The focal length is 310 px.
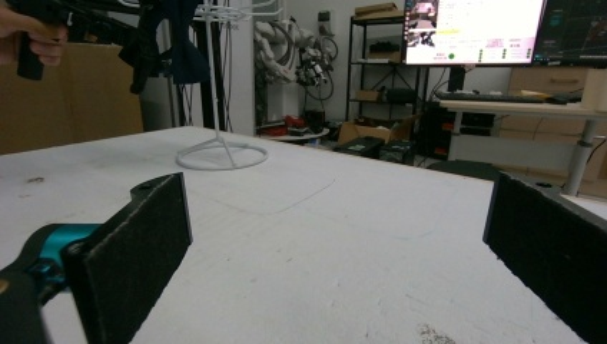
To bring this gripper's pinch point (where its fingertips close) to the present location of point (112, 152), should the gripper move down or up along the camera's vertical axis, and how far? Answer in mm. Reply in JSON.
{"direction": "up", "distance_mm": 37}

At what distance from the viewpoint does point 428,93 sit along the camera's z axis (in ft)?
9.797

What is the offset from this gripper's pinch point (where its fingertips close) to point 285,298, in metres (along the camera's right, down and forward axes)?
(-0.020, 0.072, 0.078)

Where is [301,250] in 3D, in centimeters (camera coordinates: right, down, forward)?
(-0.2, 6.1, 24.1)

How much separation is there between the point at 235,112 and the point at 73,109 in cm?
106.3

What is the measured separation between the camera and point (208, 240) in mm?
253

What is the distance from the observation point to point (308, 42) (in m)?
3.097

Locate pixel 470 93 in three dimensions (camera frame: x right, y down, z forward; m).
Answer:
(0.807, -0.374, 1.498)

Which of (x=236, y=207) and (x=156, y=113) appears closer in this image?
(x=236, y=207)

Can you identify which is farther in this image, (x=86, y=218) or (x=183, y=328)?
(x=86, y=218)

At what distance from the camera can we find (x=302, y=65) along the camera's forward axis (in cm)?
307.2

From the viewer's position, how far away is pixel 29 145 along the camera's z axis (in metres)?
1.188

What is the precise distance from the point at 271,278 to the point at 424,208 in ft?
0.597

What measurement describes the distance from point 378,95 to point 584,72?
4.972 ft

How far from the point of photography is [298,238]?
0.258 metres

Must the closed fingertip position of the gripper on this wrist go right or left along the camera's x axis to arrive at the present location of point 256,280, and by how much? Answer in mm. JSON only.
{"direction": "left", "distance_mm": 40}

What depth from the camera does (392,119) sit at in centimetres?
308.9

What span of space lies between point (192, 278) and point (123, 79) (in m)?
1.527

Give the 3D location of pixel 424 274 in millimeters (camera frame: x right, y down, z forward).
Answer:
(84, 71, 214)

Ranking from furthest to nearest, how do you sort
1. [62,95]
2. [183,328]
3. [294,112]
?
[294,112]
[62,95]
[183,328]

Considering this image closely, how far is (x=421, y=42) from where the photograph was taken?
1582 millimetres

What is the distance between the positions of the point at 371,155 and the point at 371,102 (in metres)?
1.497

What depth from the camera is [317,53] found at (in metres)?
3.050

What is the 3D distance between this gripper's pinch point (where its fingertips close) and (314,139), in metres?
2.948

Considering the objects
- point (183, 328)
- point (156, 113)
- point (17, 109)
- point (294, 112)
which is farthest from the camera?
point (294, 112)

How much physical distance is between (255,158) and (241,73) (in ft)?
6.151

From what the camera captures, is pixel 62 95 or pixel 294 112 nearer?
pixel 62 95
